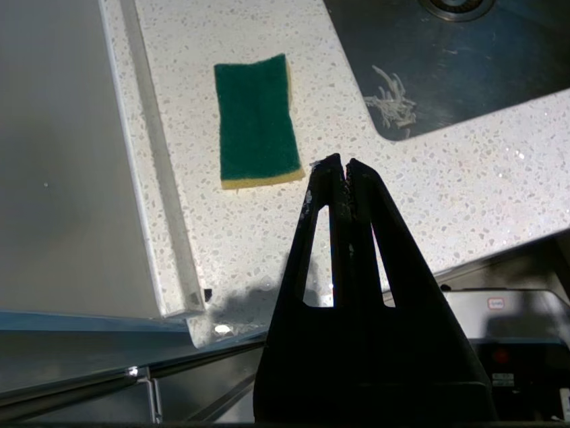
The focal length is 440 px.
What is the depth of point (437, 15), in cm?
62.0
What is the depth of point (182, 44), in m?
0.360
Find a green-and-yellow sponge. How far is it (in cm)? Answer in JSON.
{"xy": [257, 120], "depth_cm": 33.1}
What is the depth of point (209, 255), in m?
0.304
